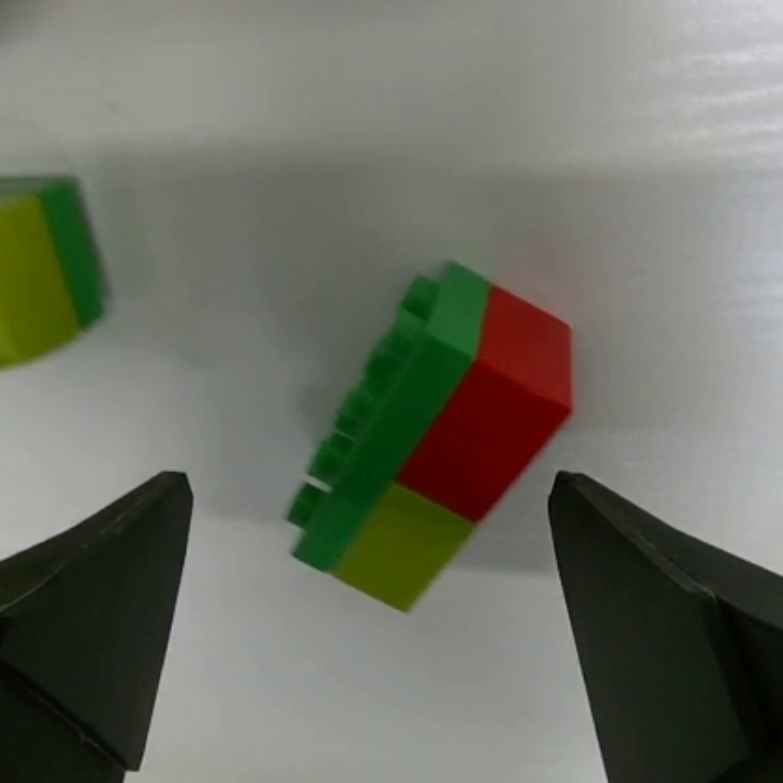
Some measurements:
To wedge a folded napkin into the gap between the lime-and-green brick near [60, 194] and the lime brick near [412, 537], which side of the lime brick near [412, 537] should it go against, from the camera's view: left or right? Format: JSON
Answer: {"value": "left"}
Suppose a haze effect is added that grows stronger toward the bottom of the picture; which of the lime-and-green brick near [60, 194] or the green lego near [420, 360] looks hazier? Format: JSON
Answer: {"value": "the green lego"}
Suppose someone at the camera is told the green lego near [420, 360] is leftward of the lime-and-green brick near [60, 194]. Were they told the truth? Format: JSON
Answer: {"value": "no"}
